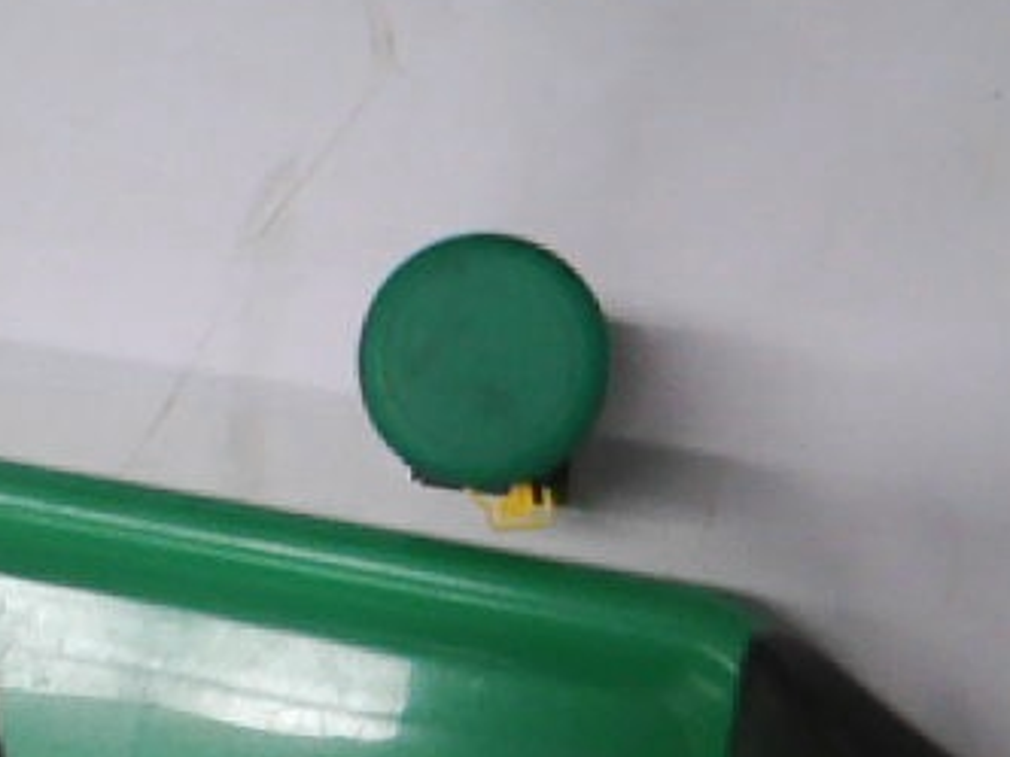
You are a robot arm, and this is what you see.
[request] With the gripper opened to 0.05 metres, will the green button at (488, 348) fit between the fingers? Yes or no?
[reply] yes
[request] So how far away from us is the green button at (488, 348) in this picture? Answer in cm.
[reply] 22.4 centimetres
